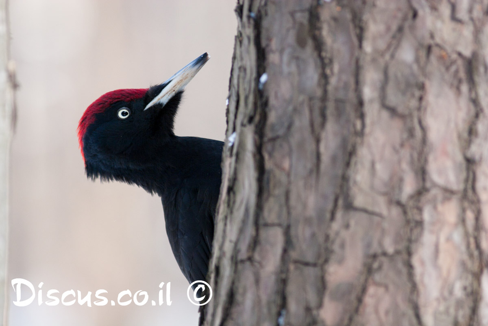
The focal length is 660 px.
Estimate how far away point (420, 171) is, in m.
0.292
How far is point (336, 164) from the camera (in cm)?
29.4
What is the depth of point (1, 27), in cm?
33.6
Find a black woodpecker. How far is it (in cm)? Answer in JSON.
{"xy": [159, 161], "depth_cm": 48.4}
